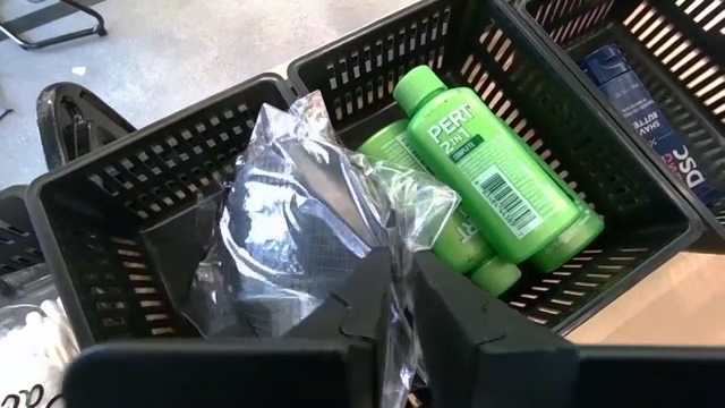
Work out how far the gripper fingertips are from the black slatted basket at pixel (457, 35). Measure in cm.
15.1
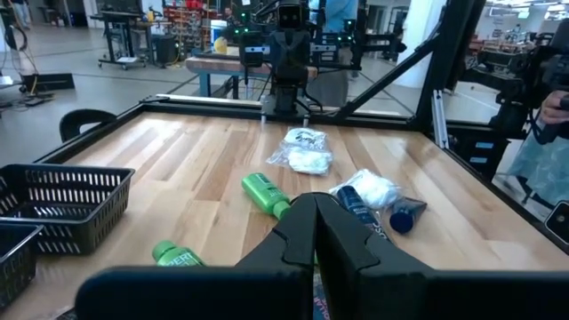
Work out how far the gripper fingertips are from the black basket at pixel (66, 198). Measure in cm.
39.4
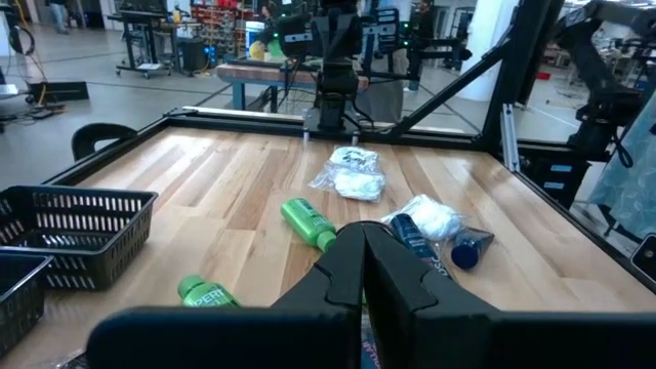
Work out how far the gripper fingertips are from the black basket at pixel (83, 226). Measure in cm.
38.9
